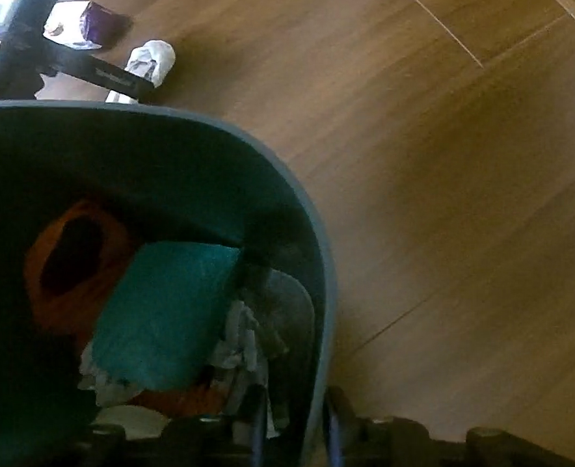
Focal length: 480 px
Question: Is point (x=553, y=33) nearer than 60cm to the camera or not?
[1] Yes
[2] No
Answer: [1] Yes

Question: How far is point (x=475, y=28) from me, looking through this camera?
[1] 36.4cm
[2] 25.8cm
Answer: [1] 36.4cm

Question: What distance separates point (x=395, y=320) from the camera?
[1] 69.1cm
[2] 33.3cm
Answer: [2] 33.3cm

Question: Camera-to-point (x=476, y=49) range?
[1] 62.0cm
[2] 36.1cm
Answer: [2] 36.1cm

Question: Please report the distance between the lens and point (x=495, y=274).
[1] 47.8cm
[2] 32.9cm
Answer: [2] 32.9cm

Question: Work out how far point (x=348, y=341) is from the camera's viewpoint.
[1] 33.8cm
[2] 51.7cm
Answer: [1] 33.8cm

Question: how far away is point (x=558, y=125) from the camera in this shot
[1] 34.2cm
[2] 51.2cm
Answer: [1] 34.2cm

